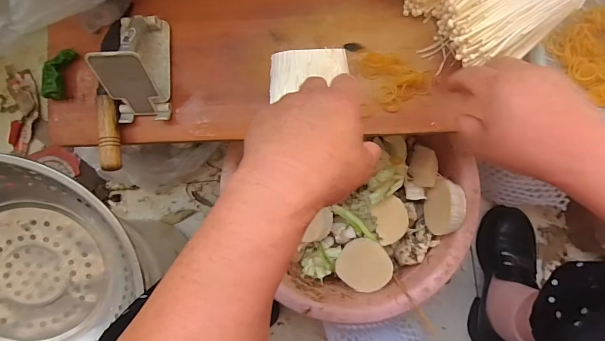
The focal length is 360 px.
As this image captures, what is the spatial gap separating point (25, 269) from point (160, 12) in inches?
15.68

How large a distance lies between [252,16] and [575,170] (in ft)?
1.326

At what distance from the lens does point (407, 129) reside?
45.3 centimetres

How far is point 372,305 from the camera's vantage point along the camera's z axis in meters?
0.545

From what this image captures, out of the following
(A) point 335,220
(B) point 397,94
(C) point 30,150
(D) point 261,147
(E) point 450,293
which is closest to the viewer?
(D) point 261,147

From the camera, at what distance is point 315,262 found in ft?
1.954

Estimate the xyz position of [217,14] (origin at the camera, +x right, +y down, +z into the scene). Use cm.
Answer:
(-11.5, -21.1, 48.6)

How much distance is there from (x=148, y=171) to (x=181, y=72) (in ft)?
0.997

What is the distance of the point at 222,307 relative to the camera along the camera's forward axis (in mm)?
189

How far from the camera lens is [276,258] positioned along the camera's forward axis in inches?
7.86

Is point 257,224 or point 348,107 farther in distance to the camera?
point 348,107

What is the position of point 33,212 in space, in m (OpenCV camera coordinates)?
(-0.365, 0.057, 0.490)

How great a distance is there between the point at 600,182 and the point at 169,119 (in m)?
0.450

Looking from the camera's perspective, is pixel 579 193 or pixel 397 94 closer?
pixel 579 193

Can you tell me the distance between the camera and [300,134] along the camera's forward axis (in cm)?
22.5

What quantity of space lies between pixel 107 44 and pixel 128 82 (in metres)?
0.097

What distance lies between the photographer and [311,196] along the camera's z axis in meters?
0.211

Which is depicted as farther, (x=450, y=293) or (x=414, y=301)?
(x=450, y=293)

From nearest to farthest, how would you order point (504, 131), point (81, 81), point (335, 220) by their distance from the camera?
1. point (504, 131)
2. point (81, 81)
3. point (335, 220)

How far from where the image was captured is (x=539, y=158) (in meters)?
0.257

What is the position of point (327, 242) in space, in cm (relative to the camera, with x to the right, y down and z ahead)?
(4.3, 12.4, 62.2)

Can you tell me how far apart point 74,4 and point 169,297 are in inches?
14.58

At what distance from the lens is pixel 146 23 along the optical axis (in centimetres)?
45.8
